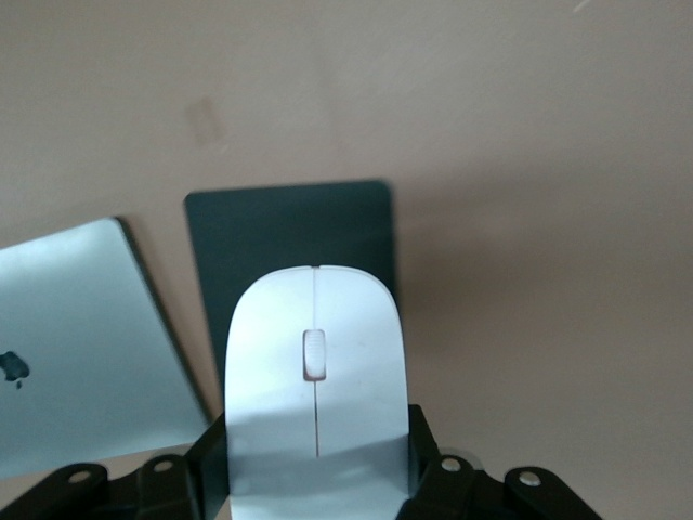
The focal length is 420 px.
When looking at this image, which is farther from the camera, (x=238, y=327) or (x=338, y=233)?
(x=338, y=233)

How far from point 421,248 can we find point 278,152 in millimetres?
126

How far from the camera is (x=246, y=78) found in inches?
11.41

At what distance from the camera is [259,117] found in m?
0.297

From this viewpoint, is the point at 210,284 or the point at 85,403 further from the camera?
the point at 85,403

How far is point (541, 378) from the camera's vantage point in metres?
0.334

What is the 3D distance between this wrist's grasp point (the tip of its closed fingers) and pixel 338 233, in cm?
17.3

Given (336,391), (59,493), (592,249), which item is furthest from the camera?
(592,249)

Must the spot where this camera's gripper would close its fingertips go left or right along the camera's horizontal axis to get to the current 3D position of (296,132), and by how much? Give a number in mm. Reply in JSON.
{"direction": "left", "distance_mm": 28}

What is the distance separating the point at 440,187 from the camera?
298 millimetres

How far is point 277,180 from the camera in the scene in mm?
309

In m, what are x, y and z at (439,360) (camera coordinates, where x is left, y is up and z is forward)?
(-0.072, -0.077, 0.338)

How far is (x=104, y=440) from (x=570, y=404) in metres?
0.413

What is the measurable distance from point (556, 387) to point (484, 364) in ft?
0.199

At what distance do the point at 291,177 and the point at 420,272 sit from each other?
4.69 inches

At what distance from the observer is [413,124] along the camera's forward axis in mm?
287

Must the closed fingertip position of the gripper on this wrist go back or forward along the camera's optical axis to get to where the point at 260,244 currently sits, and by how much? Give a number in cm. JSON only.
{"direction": "forward", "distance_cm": 16.0}

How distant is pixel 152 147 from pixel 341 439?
0.886 ft

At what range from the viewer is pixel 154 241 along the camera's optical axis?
334 mm

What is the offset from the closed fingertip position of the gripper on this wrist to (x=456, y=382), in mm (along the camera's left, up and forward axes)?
(-97, -34, 178)

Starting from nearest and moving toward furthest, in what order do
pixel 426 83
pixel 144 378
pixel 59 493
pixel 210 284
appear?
pixel 59 493, pixel 426 83, pixel 210 284, pixel 144 378

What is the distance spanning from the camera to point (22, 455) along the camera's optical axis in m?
0.405

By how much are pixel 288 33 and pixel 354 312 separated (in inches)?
8.93

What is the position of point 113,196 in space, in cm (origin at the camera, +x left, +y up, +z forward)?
(18.5, 5.3, 32.6)

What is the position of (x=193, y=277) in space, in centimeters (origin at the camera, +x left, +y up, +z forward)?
(12.7, -1.1, 33.9)

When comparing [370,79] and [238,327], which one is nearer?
[238,327]

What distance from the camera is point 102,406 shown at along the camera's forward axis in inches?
14.75
